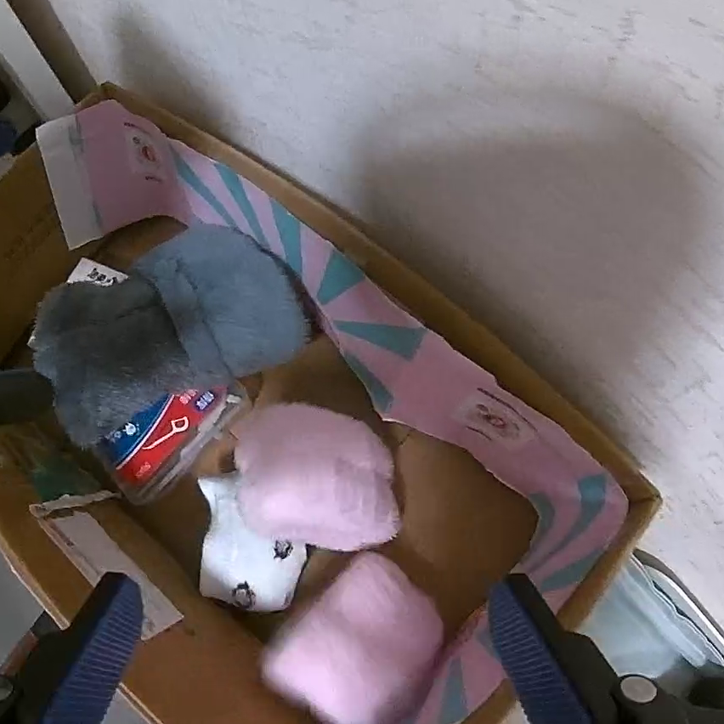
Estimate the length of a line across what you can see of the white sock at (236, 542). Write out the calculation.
Real size ~ 4.1 cm
Endpoints: (203, 542), (298, 542)
Size in pixels = 298 - 203 = 95 px
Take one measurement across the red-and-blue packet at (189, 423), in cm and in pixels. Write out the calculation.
Real size ~ 7.5 cm
Endpoints: (113, 481), (233, 391)
Size in pixels = sqrt((233 - 113)**2 + (481 - 391)**2) = 150 px
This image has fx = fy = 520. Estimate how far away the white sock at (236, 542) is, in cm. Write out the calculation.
Depth = focal length * real size / size in pixels = 520 * 4.1 / 95 = 22.4 cm
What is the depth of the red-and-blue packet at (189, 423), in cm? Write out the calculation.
Depth = focal length * real size / size in pixels = 520 * 7.5 / 150 = 26.0 cm
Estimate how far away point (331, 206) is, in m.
0.189
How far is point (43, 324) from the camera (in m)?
0.213
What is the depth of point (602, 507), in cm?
16.7
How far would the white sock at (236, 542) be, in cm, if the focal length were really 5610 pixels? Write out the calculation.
Depth = focal length * real size / size in pixels = 5610 * 4.1 / 95 = 242.1 cm
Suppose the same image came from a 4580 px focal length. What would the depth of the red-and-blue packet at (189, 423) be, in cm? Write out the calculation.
Depth = focal length * real size / size in pixels = 4580 * 7.5 / 150 = 229.0 cm
